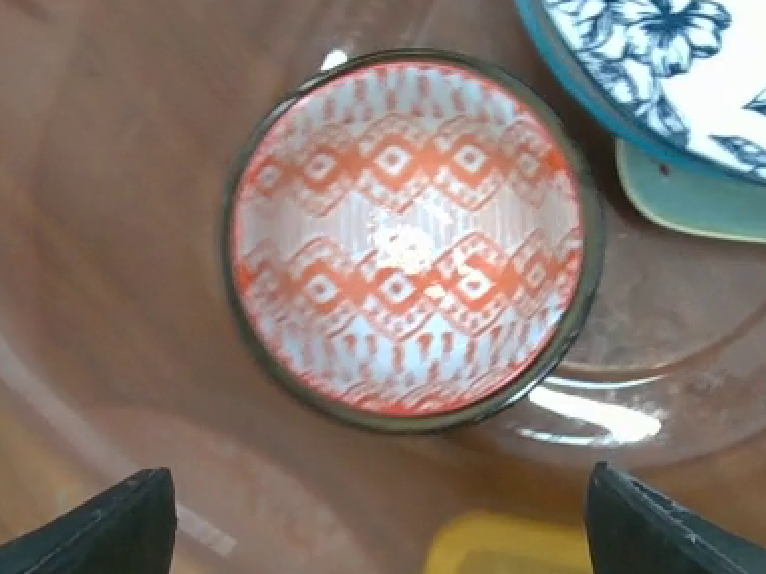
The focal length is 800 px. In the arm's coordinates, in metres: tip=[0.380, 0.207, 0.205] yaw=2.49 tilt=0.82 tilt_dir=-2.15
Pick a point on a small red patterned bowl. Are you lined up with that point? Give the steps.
Small red patterned bowl: at (416, 210)
Spot straight below the gripper: (407, 419)
Error right in the image: about 0.001 m
Error up in the image: about 0.078 m
Image right, in the arm's axes = (cos(yaw), sin(yaw)) = (cos(2.49), sin(2.49)) = (-0.795, 0.606)
Image up, in the arm's axes = (-sin(yaw), cos(yaw)) = (-0.606, -0.795)
Move = error right * image right + error up * image up = 0.001 * (-0.795, 0.606) + 0.078 * (-0.606, -0.795) = (-0.048, -0.061) m
Target = tip + move = (0.380, 0.207) + (-0.048, -0.061) = (0.332, 0.146) m
Distance to move = sqrt((-0.048)^2 + (-0.061)^2) = 0.078 m
Lined up (within 0.02 m)? 0.078 >= 0.02, so no
